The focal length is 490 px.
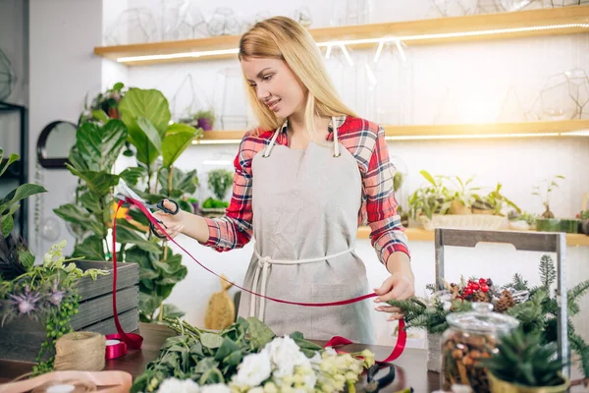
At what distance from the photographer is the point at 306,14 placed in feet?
9.95

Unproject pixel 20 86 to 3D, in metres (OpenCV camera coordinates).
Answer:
(-1.97, -0.78, 3.50)

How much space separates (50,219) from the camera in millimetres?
3289

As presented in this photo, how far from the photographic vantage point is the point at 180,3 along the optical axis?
3.23 m

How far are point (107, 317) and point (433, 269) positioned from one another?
2.03 metres

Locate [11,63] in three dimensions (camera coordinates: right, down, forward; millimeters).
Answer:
(-2030, -954, 3504)

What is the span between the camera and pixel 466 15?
101 inches

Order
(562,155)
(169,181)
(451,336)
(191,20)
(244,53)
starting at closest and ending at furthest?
(451,336) → (244,53) → (169,181) → (562,155) → (191,20)

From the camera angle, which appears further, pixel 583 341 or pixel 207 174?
pixel 207 174

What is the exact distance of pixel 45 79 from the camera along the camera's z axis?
3.25m

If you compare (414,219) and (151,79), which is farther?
(151,79)

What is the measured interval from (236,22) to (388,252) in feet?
7.61

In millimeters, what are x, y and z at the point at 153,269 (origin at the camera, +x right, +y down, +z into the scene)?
(-611, 317, 2121)

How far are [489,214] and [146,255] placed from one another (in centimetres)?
170

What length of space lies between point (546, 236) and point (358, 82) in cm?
233

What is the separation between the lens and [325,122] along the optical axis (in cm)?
140

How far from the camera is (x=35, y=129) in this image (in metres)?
3.27

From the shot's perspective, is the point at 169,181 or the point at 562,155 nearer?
the point at 169,181

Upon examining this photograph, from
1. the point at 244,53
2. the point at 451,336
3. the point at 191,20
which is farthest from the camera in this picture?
the point at 191,20

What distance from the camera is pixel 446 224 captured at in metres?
2.52

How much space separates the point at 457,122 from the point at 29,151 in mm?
2765

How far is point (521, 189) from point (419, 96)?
0.79 meters

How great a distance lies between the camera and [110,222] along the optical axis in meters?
2.51
